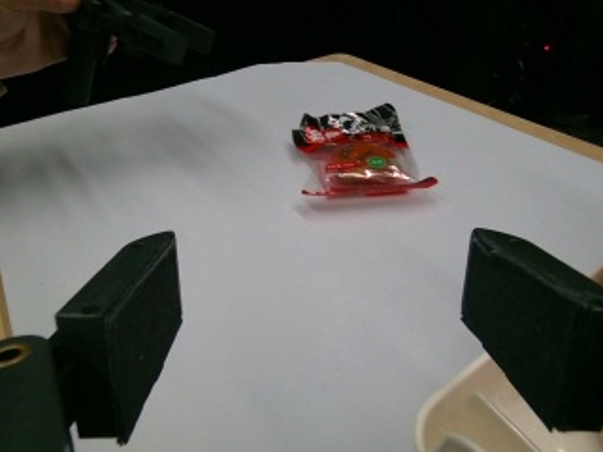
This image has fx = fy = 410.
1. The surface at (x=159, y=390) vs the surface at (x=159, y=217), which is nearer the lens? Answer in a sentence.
Of the surface at (x=159, y=390) and the surface at (x=159, y=217), the one in front from the camera's view is the surface at (x=159, y=390).
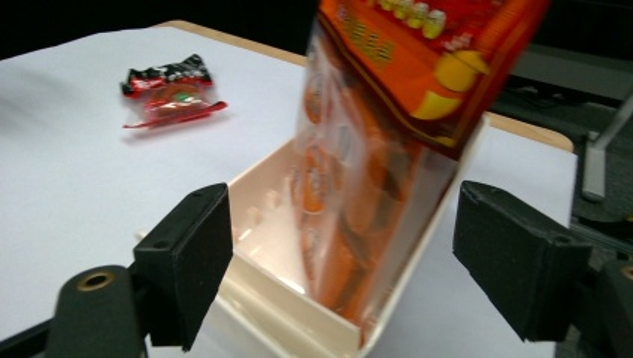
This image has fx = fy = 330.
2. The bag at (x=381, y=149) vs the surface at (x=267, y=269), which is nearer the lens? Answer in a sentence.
Of the bag at (x=381, y=149) and the surface at (x=267, y=269), the one in front from the camera's view is the bag at (x=381, y=149).
